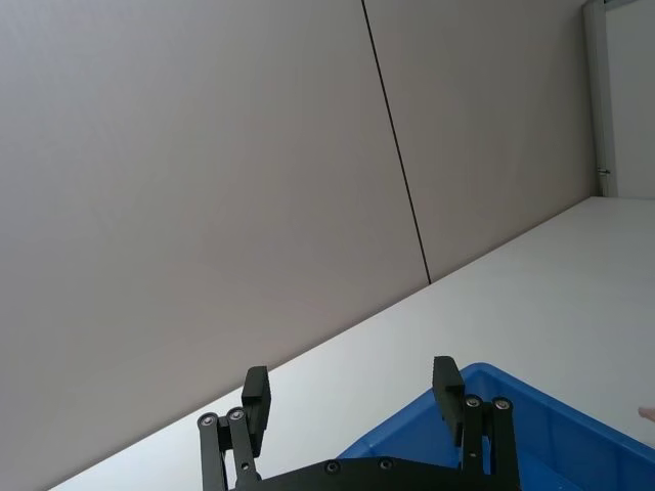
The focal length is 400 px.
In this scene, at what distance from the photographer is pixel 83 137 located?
0.42 metres

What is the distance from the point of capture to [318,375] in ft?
1.68

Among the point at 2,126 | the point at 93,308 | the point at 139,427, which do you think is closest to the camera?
the point at 2,126

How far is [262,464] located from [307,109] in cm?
41.7

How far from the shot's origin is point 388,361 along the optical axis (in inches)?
19.70

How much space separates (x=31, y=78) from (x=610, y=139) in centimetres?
86.9

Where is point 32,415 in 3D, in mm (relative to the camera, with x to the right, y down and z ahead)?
(-324, 193, 436)

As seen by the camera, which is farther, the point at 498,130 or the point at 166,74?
the point at 498,130

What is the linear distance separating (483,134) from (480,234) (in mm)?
169

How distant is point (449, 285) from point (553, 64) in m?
0.43

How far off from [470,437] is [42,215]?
45.5 cm

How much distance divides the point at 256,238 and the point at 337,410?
0.23m

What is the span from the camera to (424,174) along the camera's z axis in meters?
0.62

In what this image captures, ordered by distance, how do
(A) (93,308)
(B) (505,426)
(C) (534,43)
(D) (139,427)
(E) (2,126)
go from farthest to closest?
1. (C) (534,43)
2. (D) (139,427)
3. (A) (93,308)
4. (E) (2,126)
5. (B) (505,426)

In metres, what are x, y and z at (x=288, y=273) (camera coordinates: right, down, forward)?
(-0.056, 0.047, 0.551)

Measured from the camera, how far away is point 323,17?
517mm

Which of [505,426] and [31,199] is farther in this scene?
[31,199]

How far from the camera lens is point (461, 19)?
0.60m

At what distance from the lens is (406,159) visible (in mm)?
607

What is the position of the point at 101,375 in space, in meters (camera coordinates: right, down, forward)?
(-0.263, 0.158, 0.462)

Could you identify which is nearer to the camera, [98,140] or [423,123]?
[98,140]

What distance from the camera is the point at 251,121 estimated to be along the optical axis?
19.61 inches

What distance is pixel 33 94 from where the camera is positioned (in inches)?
15.73
